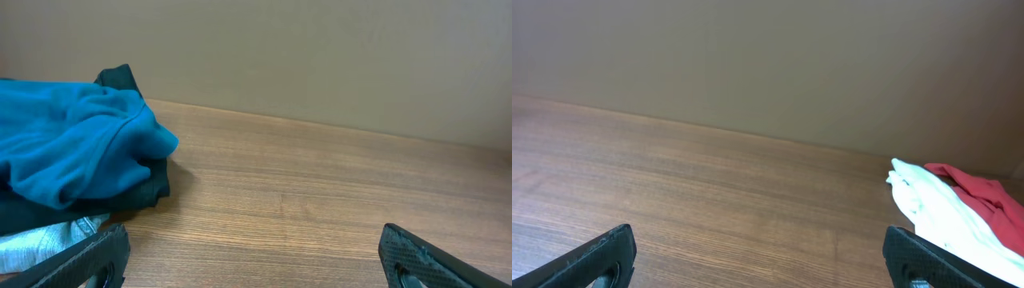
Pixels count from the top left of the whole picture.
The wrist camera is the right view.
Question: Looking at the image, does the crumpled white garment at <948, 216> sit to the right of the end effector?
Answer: Yes

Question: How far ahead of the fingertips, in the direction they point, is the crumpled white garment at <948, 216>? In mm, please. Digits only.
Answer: 235

